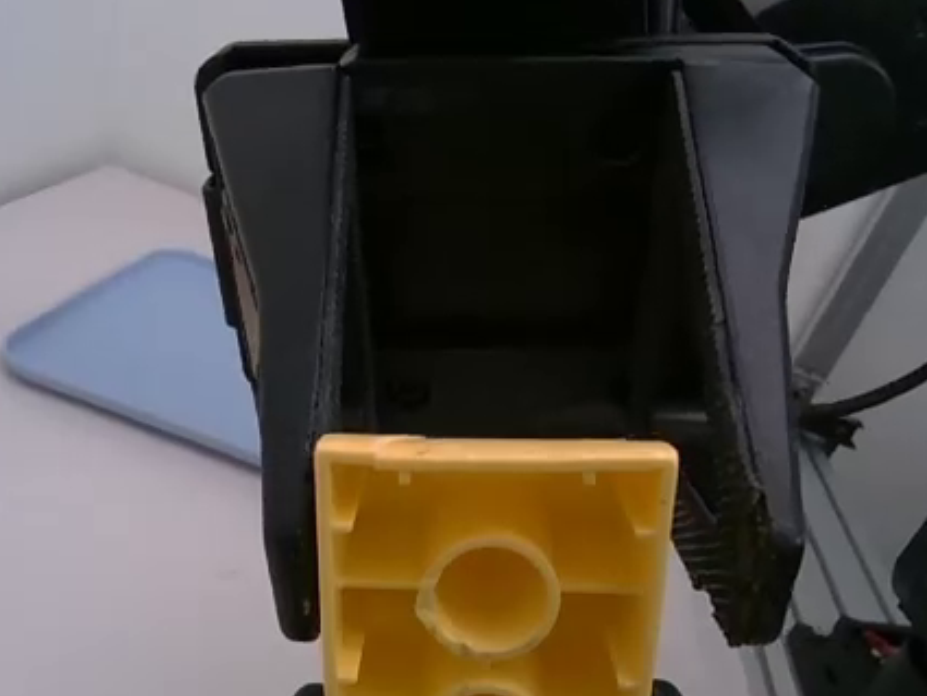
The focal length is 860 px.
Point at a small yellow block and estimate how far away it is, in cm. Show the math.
Position in the image: (494, 570)
Opposite edges: (325, 652), (652, 660)
Apparent size = √((652 - 325)² + (660 - 652)²) = 327 px
Actual size ≈ 3.2 cm
Distance = focal length · actual size / apparent size = 860 · 3.2 / 327 = 8.4 cm
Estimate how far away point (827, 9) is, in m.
0.202
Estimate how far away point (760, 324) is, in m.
0.097
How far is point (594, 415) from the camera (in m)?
0.159
